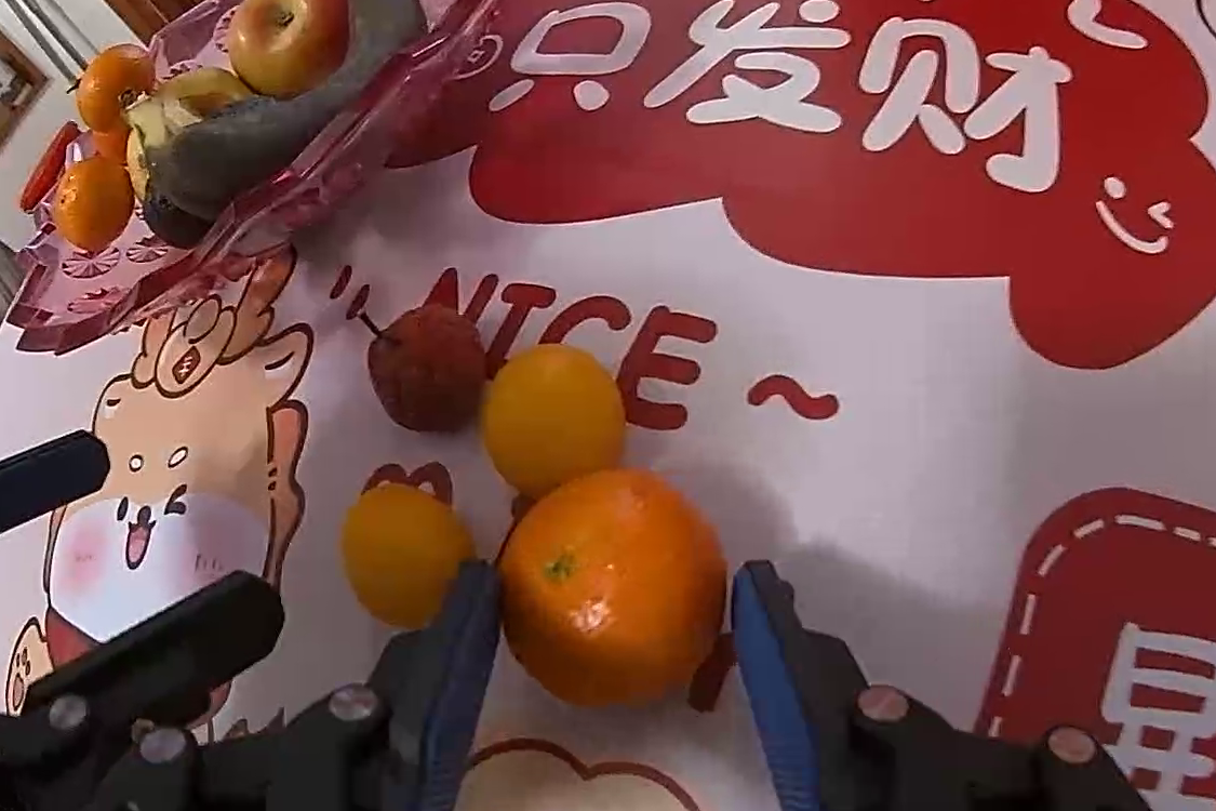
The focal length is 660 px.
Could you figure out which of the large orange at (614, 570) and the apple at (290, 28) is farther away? apple
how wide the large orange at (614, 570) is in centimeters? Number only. 4.0
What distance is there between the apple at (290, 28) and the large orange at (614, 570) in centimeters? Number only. 26.0
